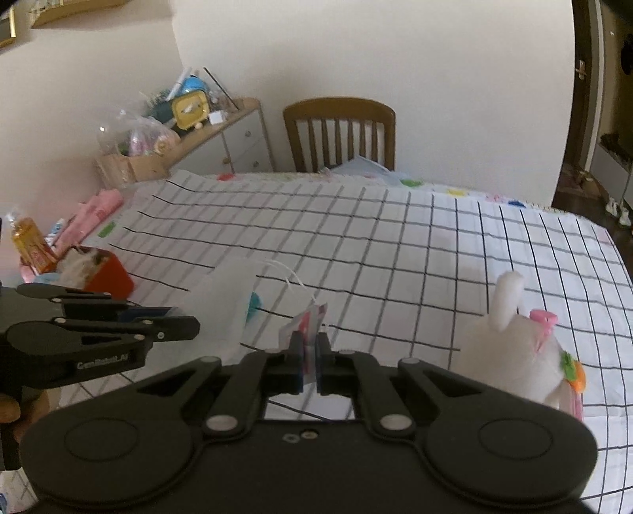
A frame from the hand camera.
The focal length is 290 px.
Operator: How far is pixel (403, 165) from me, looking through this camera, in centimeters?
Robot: Somewhere near 112.6 centimeters.
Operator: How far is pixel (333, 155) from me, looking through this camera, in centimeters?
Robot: Somewhere near 114.5 centimeters.
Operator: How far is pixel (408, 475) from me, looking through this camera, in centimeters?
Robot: Somewhere near 4.1 centimeters.
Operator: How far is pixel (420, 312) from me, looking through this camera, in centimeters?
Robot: Somewhere near 29.3 centimeters.
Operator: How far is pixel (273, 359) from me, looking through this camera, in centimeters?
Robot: Somewhere near 9.4 centimeters.
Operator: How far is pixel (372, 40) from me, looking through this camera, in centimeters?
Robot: Somewhere near 80.3 centimeters.
